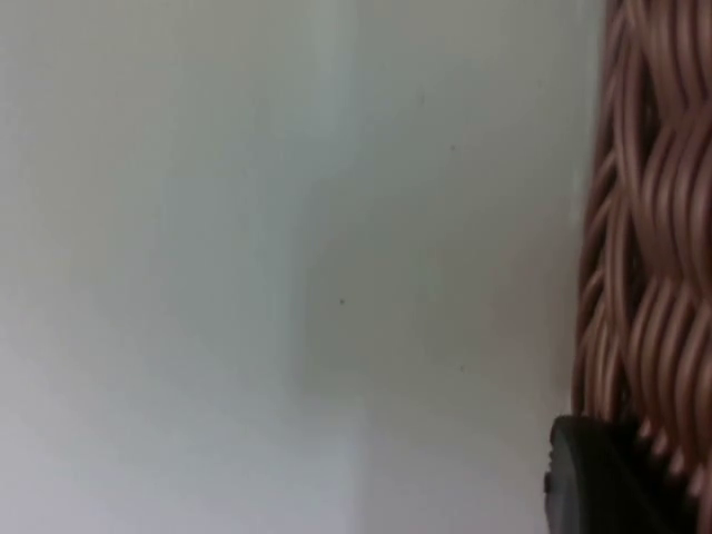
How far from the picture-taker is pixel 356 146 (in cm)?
13.0

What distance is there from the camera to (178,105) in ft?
0.406

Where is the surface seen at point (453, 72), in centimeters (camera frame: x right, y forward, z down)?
(1.8, 13.1, -3.9)

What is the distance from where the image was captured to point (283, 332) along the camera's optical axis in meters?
0.135

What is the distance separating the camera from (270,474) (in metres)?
0.139

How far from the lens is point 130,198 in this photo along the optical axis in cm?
12.5

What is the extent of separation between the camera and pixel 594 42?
0.440 feet

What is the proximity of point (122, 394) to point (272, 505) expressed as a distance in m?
0.038

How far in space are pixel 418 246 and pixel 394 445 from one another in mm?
42

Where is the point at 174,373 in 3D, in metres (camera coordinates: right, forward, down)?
(-0.036, 0.132, 0.018)

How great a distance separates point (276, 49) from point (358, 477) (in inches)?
3.40

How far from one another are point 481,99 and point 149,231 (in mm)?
68

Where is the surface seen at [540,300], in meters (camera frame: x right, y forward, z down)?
(0.037, 0.141, 0.004)

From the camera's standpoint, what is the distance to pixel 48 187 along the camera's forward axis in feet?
0.403

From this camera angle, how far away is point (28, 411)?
12.9 cm

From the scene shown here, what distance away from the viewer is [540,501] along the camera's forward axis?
0.149 metres

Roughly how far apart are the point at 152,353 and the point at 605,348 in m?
0.085

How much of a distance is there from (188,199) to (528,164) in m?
0.067
